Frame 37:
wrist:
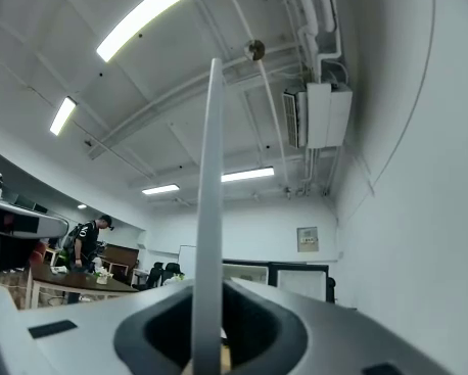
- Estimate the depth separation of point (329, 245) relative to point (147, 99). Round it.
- ~0.8m.
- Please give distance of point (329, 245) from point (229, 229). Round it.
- ~2.4m.
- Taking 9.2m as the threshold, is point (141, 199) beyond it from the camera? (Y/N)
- N.
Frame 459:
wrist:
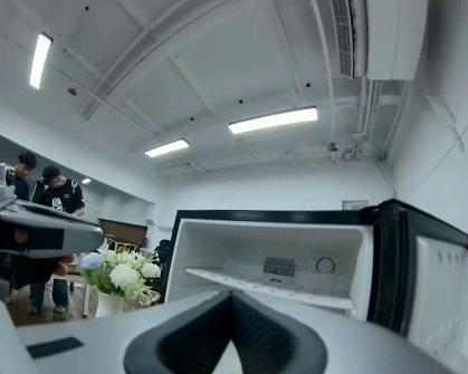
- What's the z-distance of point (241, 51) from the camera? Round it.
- ~1.9m.
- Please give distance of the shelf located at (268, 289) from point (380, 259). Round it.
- ~0.2m.
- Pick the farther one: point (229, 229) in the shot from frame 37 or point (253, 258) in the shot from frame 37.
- Point (229, 229) in the shot from frame 37.
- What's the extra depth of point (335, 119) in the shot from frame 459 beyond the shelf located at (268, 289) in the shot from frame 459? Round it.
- ~2.1m.
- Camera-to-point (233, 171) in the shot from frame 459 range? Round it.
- ~4.1m.
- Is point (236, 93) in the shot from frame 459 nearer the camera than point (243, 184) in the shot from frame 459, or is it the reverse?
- Point (236, 93) in the shot from frame 459.
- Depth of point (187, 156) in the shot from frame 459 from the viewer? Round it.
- ~4.2m.
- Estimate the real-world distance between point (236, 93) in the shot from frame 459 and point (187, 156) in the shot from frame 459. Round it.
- ~2.2m.
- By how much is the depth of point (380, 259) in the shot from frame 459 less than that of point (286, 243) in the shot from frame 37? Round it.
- 3.2m.
